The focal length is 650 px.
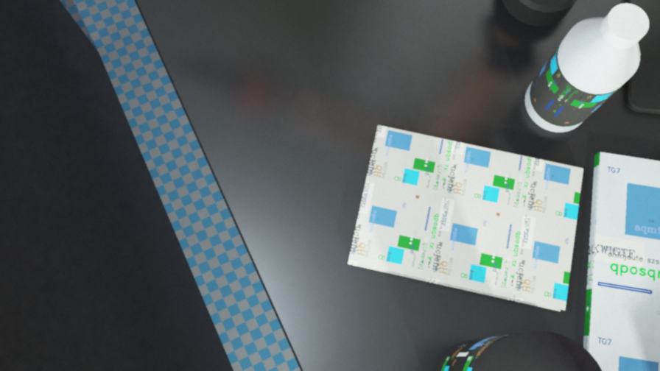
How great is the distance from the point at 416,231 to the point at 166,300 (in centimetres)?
57.1

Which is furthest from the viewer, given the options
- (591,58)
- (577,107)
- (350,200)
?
(350,200)

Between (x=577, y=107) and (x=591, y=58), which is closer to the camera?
(x=591, y=58)

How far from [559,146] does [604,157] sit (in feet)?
0.134

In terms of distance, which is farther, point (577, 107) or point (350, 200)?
point (350, 200)

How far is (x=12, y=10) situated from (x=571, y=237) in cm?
77.3

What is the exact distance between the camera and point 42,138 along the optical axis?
0.752 m

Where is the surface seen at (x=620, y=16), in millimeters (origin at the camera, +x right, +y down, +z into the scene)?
(213, -124, 479)

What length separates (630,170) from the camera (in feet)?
1.967

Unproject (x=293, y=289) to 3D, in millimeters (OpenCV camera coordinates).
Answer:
(-32, 93, 581)

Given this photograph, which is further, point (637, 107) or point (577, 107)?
point (637, 107)

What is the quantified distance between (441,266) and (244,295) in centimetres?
91.4

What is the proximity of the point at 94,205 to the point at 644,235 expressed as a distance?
2.117ft

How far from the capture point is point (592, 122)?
24.51 inches

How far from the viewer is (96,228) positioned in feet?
2.652

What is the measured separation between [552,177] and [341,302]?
8.79 inches

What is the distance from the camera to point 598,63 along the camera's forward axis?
0.503 meters

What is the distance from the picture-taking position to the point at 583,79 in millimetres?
517

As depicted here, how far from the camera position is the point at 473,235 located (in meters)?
0.581

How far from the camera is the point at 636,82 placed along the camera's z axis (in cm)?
62.5

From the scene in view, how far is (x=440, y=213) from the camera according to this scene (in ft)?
1.923

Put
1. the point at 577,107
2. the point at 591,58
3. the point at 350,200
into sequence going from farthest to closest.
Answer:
the point at 350,200 > the point at 577,107 > the point at 591,58

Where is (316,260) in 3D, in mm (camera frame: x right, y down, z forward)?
(-12, 68, 588)
